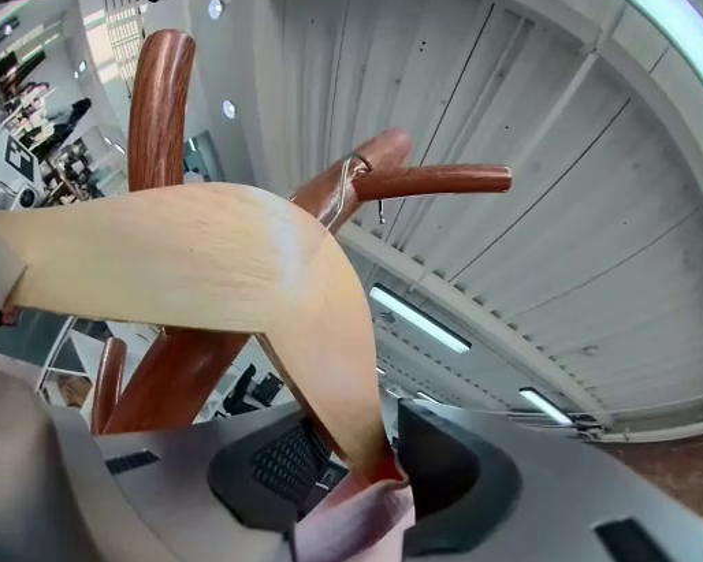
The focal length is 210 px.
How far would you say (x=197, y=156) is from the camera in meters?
6.134

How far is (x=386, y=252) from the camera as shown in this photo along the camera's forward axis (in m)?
1.898

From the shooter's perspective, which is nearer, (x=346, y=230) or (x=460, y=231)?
(x=460, y=231)

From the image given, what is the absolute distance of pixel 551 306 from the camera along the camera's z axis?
50.27 inches

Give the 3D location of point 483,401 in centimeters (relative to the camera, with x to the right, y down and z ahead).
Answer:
(269.0, 244.5, 334.5)

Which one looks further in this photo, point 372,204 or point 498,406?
point 498,406

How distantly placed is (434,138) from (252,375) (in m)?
3.590

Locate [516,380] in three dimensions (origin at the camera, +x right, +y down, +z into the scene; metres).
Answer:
(2.453, 1.467, 2.340)

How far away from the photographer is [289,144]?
1.686 metres

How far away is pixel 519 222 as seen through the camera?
1067mm

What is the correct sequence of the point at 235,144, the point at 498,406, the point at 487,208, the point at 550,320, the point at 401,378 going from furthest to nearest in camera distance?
the point at 235,144
the point at 401,378
the point at 498,406
the point at 550,320
the point at 487,208

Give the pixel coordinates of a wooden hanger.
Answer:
(200, 261)

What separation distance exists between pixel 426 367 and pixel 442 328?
6.868ft

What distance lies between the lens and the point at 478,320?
67.27 inches

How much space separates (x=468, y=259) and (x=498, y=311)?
676mm

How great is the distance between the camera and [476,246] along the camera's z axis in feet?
4.560

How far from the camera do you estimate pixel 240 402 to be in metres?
2.755

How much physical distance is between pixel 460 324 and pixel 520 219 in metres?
1.475
